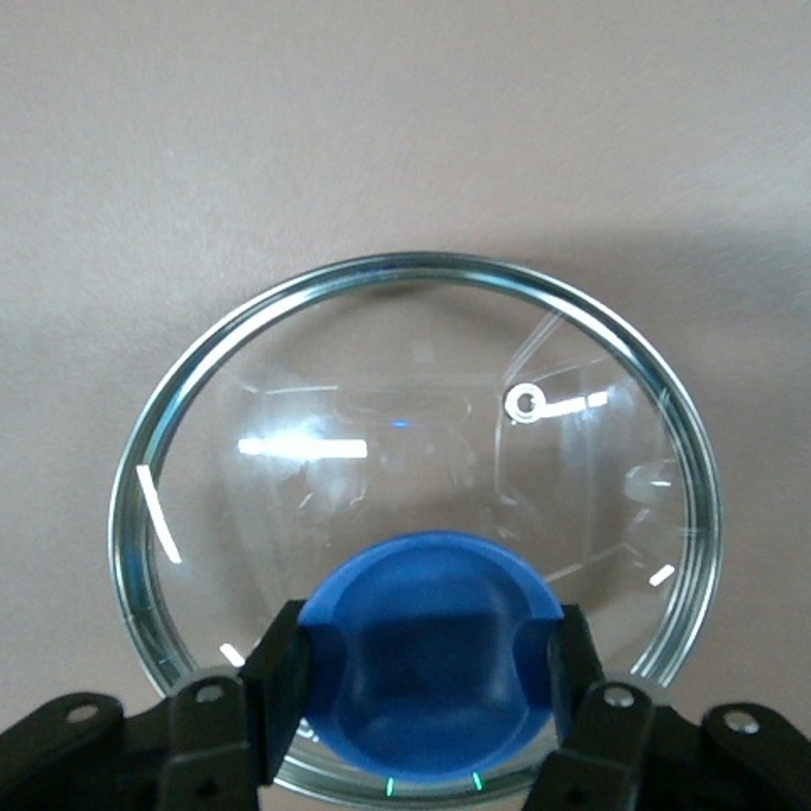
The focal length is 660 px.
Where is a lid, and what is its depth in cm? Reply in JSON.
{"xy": [394, 396], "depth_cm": 20.7}
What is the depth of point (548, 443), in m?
0.21
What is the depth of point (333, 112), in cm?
19.6
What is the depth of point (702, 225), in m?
0.21
